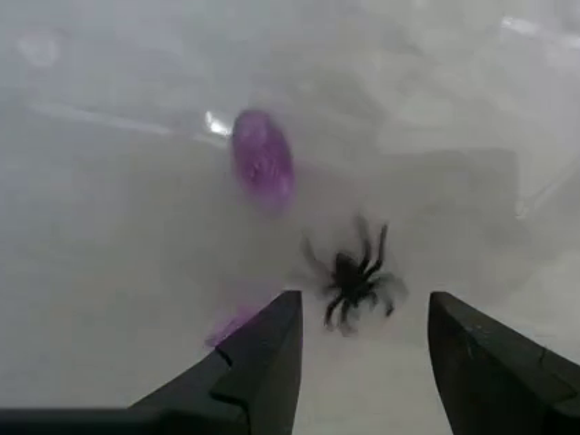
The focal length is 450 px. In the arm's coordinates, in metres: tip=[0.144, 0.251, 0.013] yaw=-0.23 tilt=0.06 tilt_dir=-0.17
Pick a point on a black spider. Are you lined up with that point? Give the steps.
Black spider: at (357, 284)
Spot straight below the gripper: (364, 270)
Gap right in the image: about -0.002 m
Gap up in the image: about -0.005 m
Image right, in the arm's axes = (cos(yaw), sin(yaw)) = (cos(-0.23), sin(-0.23)) = (0.974, -0.228)
Image up, in the arm's axes = (-sin(yaw), cos(yaw)) = (0.228, 0.974)
Move = gap right * image right + gap up * image up = -0.002 * (0.974, -0.228) + (-0.005) * (0.228, 0.974) = (-0.003, -0.004) m
Target = tip + move = (0.144, 0.251) + (-0.003, -0.004) = (0.141, 0.247) m
Length of the move = sqrt((-0.003)^2 + (-0.004)^2) = 0.005 m
Lined up (within 0.02 m)? 0.005 < 0.02, so yes
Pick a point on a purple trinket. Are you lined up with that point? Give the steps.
Purple trinket: at (262, 158)
Spot straight below the gripper: (364, 270)
Gap right in the image: about -0.028 m
Gap up in the image: about 0.033 m
Image right, in the arm's axes = (cos(yaw), sin(yaw)) = (cos(-0.23), sin(-0.23)) = (0.974, -0.228)
Image up, in the arm's axes = (-sin(yaw), cos(yaw)) = (0.228, 0.974)
Move = gap right * image right + gap up * image up = -0.028 * (0.974, -0.228) + 0.033 * (0.228, 0.974) = (-0.020, 0.039) m
Target = tip + move = (0.144, 0.251) + (-0.020, 0.039) = (0.124, 0.290) m
Length of the move = sqrt((-0.020)^2 + 0.039^2) = 0.044 m
Lined up (within 0.02 m)? 0.044 >= 0.02, so no
